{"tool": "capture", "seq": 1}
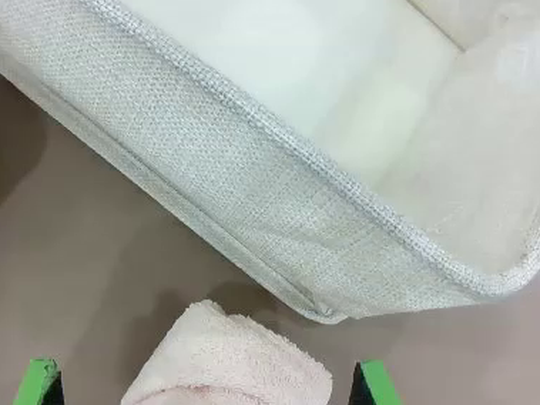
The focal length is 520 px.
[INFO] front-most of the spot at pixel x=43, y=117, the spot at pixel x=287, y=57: the spot at pixel x=43, y=117
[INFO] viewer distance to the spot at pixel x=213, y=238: 24.1 cm
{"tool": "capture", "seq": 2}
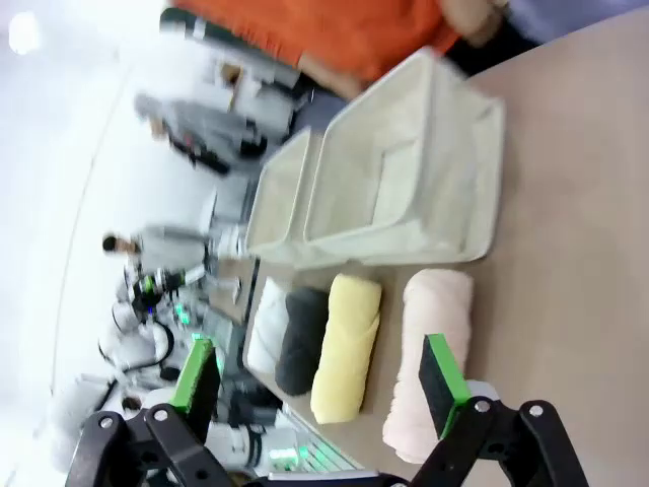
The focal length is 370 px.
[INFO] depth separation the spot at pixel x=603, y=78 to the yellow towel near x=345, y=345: 23.7 cm
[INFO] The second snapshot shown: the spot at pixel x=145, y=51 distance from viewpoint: 423.5 cm
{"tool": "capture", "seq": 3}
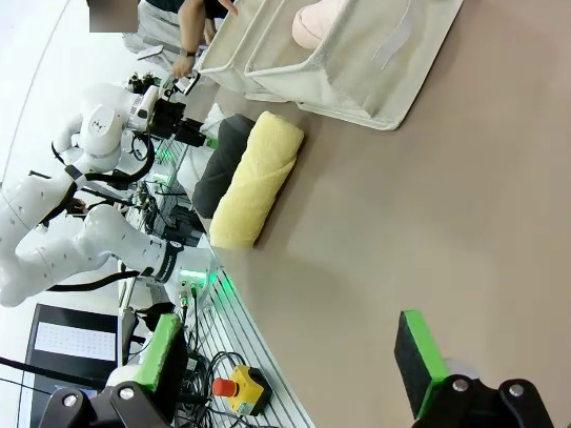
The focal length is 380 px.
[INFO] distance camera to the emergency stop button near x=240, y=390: 68.2 cm
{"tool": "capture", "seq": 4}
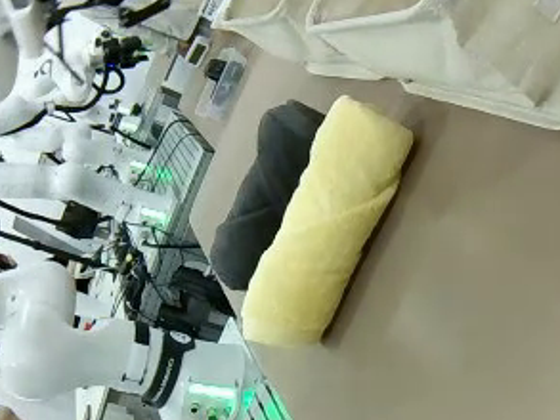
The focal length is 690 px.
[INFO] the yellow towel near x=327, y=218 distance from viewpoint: 56.6 cm
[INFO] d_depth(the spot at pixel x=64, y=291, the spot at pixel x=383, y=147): 48.3 cm
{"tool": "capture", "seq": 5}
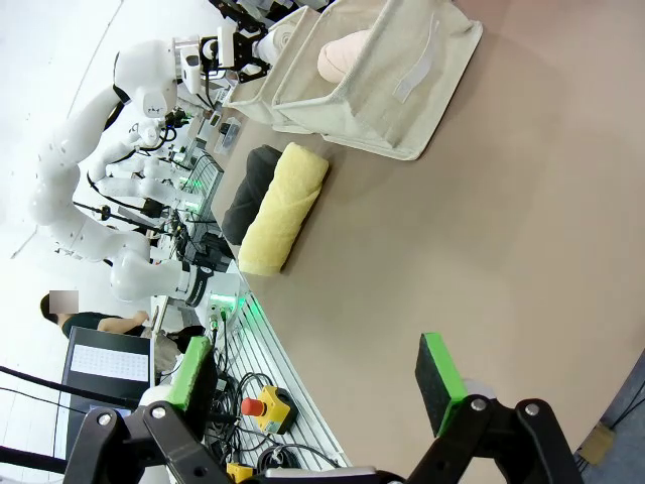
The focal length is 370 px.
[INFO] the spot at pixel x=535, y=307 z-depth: 25.2 cm
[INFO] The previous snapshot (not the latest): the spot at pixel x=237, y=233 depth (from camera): 73.1 cm
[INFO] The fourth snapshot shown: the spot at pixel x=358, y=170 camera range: 55.8 cm
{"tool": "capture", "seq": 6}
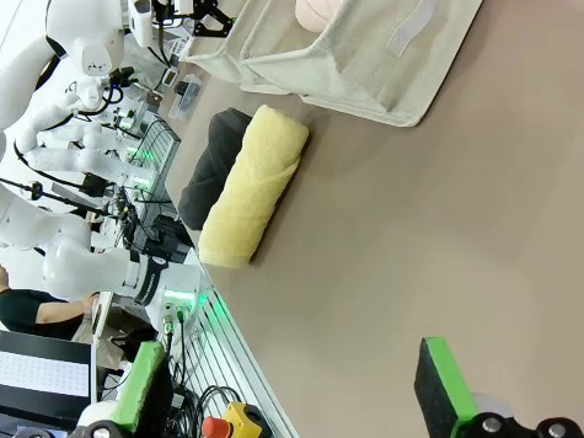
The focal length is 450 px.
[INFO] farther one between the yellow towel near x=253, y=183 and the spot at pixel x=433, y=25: the yellow towel near x=253, y=183
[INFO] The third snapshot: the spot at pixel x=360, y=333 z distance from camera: 36.5 cm
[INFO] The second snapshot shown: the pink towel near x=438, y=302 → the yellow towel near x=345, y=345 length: 19.3 cm
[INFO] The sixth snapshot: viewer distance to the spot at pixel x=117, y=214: 247.3 cm
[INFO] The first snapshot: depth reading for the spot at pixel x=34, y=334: 21.7 cm
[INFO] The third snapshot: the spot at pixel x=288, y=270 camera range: 51.0 cm
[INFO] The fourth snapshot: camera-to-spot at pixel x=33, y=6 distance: 65.4 cm
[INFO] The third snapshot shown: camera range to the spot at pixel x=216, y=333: 97.1 cm
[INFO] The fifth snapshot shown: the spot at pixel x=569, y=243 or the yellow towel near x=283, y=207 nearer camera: the spot at pixel x=569, y=243
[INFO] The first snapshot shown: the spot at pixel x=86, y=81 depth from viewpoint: 16.6 cm
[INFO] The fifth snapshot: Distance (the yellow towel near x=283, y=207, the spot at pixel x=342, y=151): 12.9 cm
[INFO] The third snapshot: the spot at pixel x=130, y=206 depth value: 267.2 cm
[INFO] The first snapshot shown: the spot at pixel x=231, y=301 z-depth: 24.6 cm
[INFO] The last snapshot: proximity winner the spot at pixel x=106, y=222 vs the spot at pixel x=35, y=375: the spot at pixel x=35, y=375
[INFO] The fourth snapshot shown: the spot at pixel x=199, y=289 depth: 242.4 cm
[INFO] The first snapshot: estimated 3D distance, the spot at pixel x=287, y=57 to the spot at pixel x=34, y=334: 19.2 cm
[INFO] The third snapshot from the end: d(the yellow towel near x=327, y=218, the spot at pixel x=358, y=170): 4.6 cm
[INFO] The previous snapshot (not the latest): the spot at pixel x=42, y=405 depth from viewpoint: 272.7 cm
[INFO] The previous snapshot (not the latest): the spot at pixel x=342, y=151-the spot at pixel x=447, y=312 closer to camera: the spot at pixel x=447, y=312
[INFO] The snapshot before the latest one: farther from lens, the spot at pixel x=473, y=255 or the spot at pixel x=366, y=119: the spot at pixel x=366, y=119
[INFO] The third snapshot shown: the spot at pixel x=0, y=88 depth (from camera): 348.2 cm
